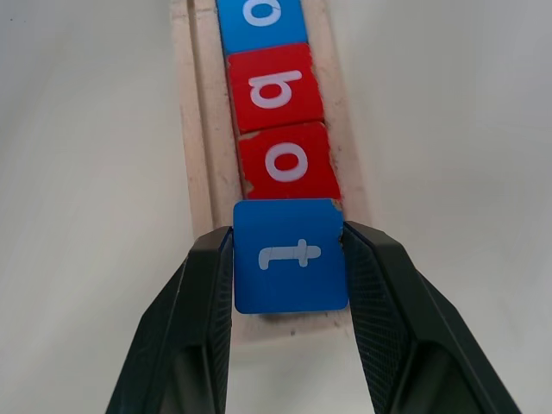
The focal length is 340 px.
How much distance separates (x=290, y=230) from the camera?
95 mm

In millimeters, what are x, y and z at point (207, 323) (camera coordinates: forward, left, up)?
(61, 12, -21)

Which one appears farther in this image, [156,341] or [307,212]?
[307,212]

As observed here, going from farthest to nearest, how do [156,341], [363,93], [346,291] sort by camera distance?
[363,93]
[346,291]
[156,341]

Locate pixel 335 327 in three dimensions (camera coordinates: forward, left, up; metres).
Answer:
(0.105, -0.020, -0.037)

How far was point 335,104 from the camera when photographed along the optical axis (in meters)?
0.124

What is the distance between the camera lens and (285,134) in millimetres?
111

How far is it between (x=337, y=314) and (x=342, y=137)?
0.061 metres

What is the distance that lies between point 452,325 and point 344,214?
6.2 cm

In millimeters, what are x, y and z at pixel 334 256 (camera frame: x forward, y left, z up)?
(94, -17, -14)

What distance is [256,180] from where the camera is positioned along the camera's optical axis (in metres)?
0.110

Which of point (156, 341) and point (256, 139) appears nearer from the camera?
point (156, 341)

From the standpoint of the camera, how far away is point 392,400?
0.065 metres

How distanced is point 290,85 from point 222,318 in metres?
0.079

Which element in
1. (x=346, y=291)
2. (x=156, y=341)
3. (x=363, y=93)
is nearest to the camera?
(x=156, y=341)

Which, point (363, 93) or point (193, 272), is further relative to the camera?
point (363, 93)

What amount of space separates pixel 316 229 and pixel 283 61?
0.198ft

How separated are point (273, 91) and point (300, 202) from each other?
42mm

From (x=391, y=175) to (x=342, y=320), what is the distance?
5.3cm

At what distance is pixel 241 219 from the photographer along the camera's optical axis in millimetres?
96

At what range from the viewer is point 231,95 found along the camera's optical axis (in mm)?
120

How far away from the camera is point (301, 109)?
11.2 centimetres

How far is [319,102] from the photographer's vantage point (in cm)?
11.2
